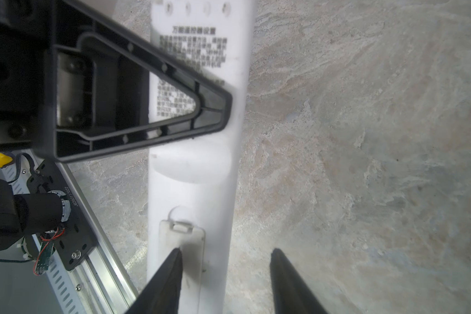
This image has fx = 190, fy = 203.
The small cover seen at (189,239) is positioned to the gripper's left.
